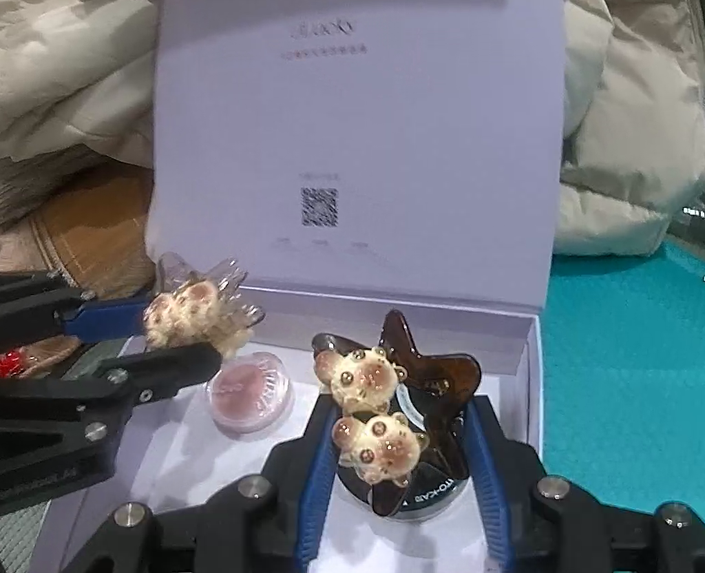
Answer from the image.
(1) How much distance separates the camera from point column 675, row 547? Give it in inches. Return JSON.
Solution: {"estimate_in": 1.9}
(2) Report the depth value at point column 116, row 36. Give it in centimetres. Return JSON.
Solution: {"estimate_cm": 20.8}
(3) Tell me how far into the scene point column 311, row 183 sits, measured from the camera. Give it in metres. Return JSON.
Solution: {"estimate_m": 0.202}
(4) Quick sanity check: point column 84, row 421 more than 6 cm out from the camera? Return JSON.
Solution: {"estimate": true}
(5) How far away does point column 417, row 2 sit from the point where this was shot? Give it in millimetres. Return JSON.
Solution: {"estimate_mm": 160}
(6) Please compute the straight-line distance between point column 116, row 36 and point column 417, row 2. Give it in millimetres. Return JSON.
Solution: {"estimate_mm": 192}
